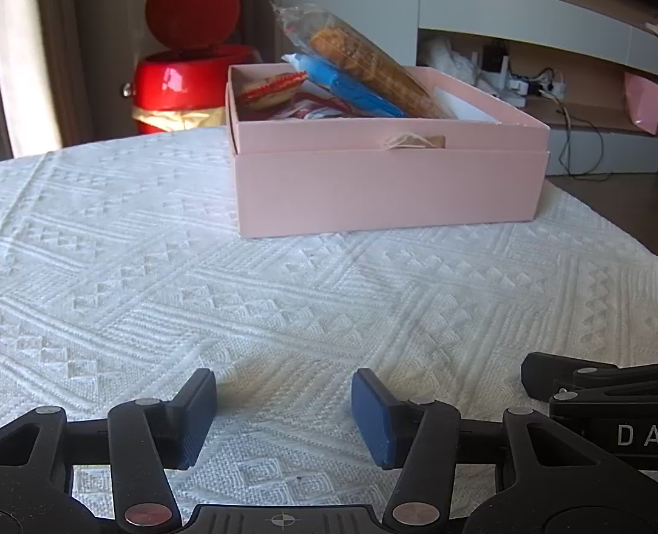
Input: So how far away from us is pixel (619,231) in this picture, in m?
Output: That's 0.291 metres.
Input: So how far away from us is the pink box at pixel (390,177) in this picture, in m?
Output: That's 0.254 metres.
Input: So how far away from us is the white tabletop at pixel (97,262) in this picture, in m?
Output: That's 0.234 metres.
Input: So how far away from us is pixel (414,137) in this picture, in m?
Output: That's 0.242 metres.
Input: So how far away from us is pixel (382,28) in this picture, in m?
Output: That's 1.247 metres.
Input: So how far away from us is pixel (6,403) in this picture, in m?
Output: That's 0.146 metres.
